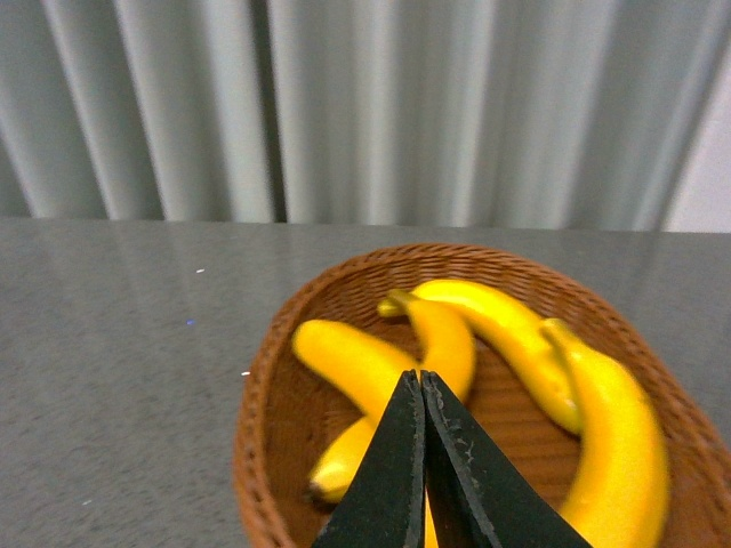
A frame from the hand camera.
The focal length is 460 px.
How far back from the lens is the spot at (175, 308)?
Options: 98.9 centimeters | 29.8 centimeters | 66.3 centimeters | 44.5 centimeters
44.5 centimeters
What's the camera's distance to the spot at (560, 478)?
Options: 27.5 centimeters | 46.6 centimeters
27.5 centimeters
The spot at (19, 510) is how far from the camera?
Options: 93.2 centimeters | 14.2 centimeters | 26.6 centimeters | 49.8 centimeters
26.6 centimeters
